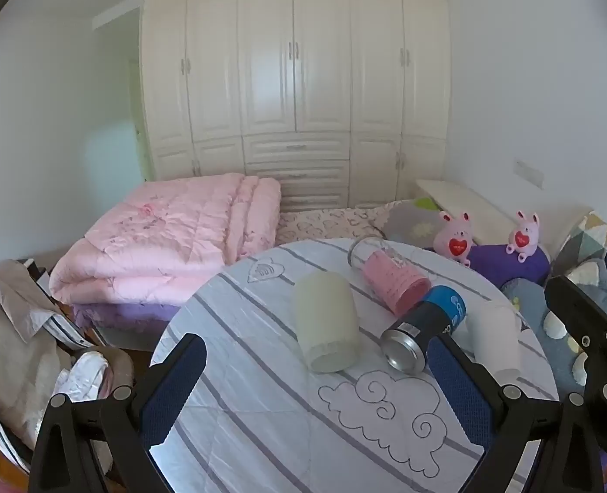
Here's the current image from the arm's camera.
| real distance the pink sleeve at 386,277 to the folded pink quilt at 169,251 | 726 mm. |
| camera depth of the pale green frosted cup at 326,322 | 273 mm. |
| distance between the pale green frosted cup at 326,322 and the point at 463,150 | 1855 mm. |
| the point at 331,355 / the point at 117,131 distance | 3549 mm. |
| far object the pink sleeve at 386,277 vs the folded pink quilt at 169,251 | The folded pink quilt. |
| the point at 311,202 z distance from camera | 2058 mm. |
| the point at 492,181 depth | 1278 mm. |
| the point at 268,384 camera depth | 267 mm. |
